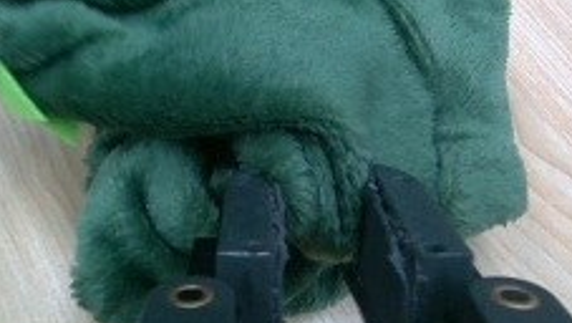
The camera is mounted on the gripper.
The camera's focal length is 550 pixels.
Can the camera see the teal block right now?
no
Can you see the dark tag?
no
Locate the small bright green tag and estimate the distance from the camera (inches). Answer "not visible" if you can't see it.
31,104, 4.6 in
